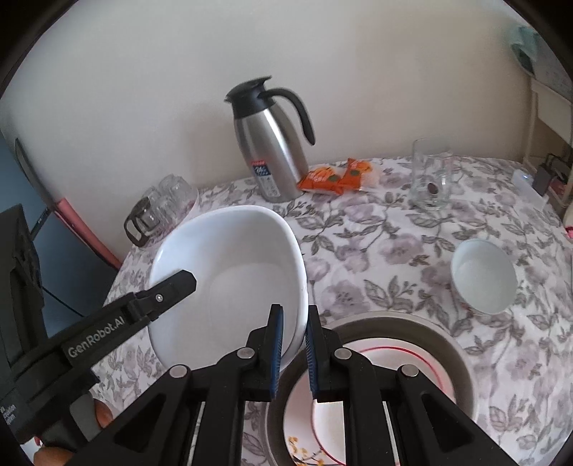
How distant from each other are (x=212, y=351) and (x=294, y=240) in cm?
10.1

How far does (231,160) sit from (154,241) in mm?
337

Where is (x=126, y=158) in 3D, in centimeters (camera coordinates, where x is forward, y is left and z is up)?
(60.6, 62.1, 35.5)

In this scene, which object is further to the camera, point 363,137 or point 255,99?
point 363,137

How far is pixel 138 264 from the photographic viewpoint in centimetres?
55.1

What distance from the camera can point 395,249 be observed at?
329mm

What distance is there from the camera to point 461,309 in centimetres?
23.4

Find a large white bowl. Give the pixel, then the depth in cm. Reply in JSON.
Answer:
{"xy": [233, 272], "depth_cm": 17.8}

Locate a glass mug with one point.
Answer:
(432, 174)

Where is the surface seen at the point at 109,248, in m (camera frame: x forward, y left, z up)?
(1.175, 1.288, 0.033)

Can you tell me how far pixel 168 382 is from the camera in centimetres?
5.7

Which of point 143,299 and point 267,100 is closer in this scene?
point 143,299

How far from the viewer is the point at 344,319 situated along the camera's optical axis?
233 millimetres

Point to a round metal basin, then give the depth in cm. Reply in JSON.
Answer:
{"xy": [448, 344], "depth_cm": 17.4}

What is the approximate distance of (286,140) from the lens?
0.398m

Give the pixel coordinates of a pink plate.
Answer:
[380,362]

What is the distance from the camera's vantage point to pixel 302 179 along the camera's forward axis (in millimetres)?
461

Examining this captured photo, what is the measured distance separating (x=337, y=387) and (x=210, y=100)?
63.3 cm

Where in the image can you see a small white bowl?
[484,276]

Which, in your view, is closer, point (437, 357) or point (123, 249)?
point (437, 357)

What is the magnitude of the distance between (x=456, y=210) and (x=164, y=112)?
0.778 m

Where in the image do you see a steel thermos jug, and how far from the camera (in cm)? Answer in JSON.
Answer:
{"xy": [270, 151], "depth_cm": 39.9}

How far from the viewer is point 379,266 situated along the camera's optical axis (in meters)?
0.321
